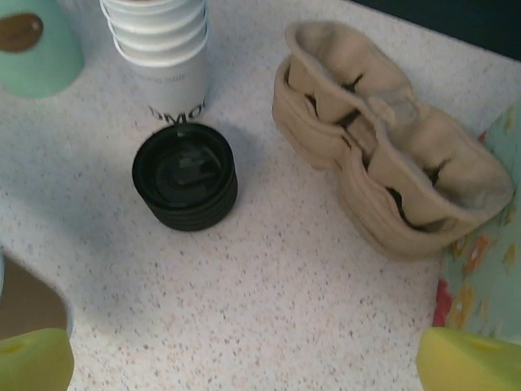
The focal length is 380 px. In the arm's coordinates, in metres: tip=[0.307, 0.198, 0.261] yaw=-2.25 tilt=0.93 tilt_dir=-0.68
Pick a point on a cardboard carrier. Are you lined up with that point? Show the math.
Cardboard carrier: at (389, 175)
Spot straight below the gripper: (240, 383)
Offset right in the image ≈ 0.112 m
Offset up in the image ≈ 0.137 m
Image right, in the arm's axes = (cos(yaw), sin(yaw)) = (cos(-2.25), sin(-2.25)) = (-0.628, -0.778)
Image up, in the arm's axes = (-sin(yaw), cos(yaw)) = (0.778, -0.628)
Move = offset right × image right + offset up × image up = 0.112 × (-0.628, -0.778) + 0.137 × (0.778, -0.628) = (0.036, -0.173) m
New position = tip + move = (0.307, 0.198) + (0.036, -0.173) = (0.343, 0.025) m
Length of the move = √(0.036² + (-0.173)²) = 0.177 m
Lined up (within 0.02 m)? 0.177 ≥ 0.02, so no
